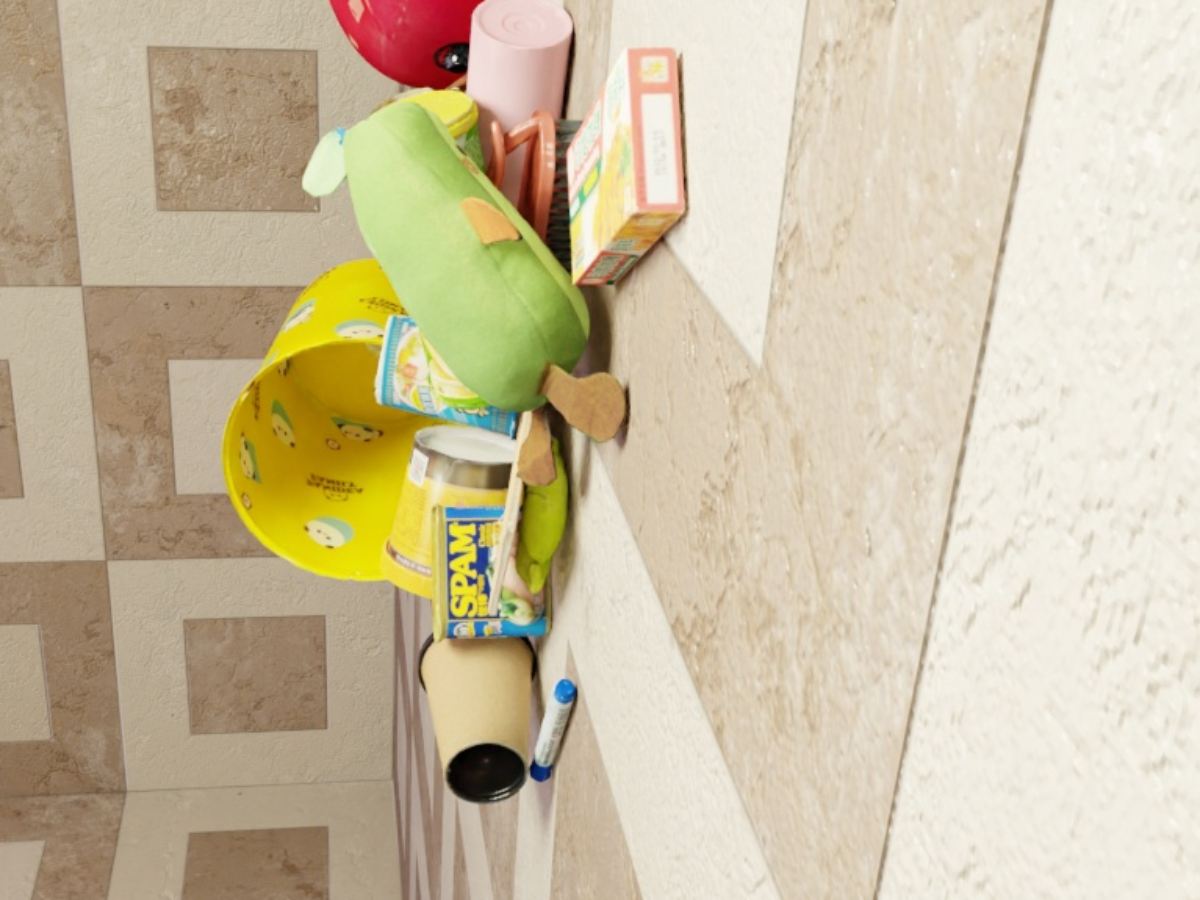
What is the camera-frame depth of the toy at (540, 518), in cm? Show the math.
Opposite edges: (555, 440), (536, 596)
Real size across the line of sight ≈ 10.7 cm
Apparent size = √((555 − 536)² + (596 − 440)²) = 157 px
Focal length ≈ 1440 px
Distance from the camera = focal length × real size ÷ apparent size = 1440 × 10.7 ÷ 157 = 98.1 cm
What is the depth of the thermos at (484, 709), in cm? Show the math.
Opposite edges: (476, 639), (476, 803)
Real size across the line of sight ≈ 12.3 cm
Apparent size = 803 − 639 = 164 px
Distance from the camera = focal length × real size ÷ apparent size = 1440 × 12.3 ÷ 164 = 108.0 cm
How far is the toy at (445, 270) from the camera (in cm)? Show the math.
Opposite edges: (362, 119), (607, 442)
Real size across the line of sight ≈ 23.5 cm
Apparent size = √((607 − 362)² + (442 − 119)²) = 405 px
Distance from the camera = focal length × real size ÷ apparent size = 1440 × 23.5 ÷ 405 = 83.6 cm
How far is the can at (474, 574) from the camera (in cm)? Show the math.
Opposite edges: (489, 505), (489, 638)
Real size across the line of sight ≈ 9.8 cm
Apparent size = 638 − 505 = 133 px
Distance from the camera = focal length × real size ÷ apparent size = 1440 × 9.8 ÷ 133 = 106.1 cm
